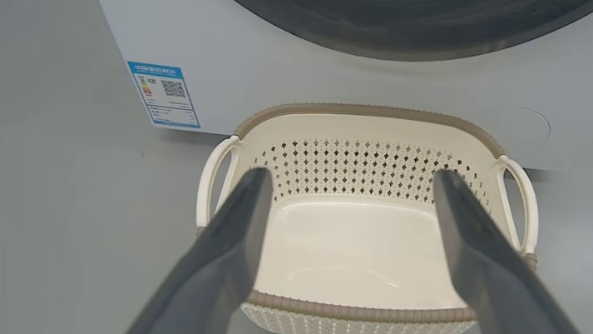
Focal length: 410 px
Tell me the distance from the camera to the spot at x=497, y=87.
[A] 23.1 inches [B] 15.9 inches [C] 33.6 inches
B

Tell me the distance from the camera to the blue label at x=162, y=94.
[A] 10.2 inches [B] 20.0 inches [C] 39.0 inches
B

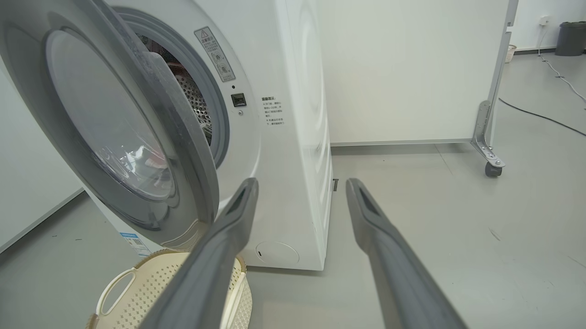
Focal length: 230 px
Tell me the distance from the camera to the basket at x=137, y=292.
[A] 10.9 inches [B] 19.4 inches [C] 6.2 inches
B

Tell me the distance from the camera to the door at x=110, y=133.
[A] 10.6 inches [B] 18.9 inches [C] 33.9 inches
B

